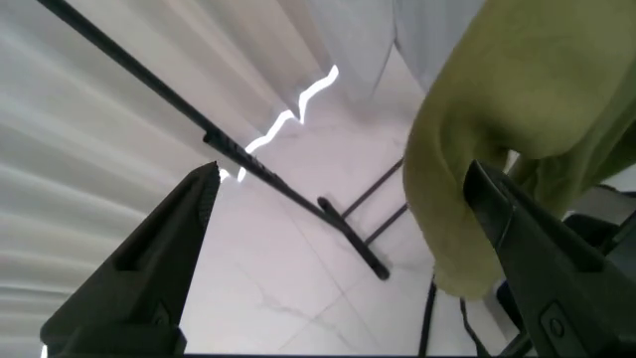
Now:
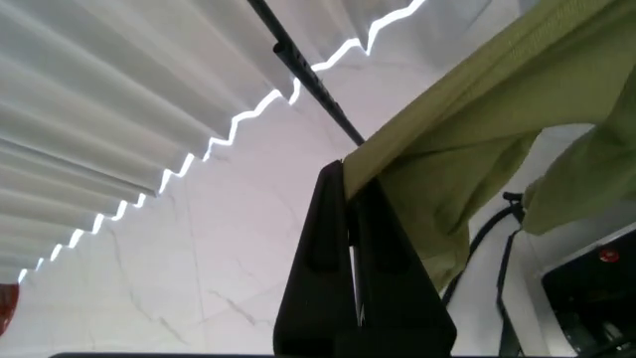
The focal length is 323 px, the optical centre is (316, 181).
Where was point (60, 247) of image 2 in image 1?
out of view
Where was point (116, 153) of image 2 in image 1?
[63, 266]
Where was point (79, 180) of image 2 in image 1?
[20, 306]
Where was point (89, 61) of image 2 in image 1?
[25, 178]
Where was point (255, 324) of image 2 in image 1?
out of view
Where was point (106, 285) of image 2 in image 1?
out of view
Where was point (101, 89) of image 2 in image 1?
[41, 204]
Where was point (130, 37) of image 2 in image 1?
[68, 148]
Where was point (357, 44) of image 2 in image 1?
[290, 115]
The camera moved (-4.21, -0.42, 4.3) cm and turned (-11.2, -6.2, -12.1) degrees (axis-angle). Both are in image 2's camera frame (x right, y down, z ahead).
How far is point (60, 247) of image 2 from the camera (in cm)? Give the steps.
Match in image 1: out of view, so can't triangulate
Depth ≈ 187.9 cm
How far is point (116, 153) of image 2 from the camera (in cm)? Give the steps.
Match in image 1: (63, 266)
Lens distortion: small
Without the rotation = (63, 266) rotated by (11.2, 6.2, 12.1) degrees = (114, 152)
Parallax in x = 114 - 116 = -2 px, too small to triangulate
Depth ≈ 146.1 cm
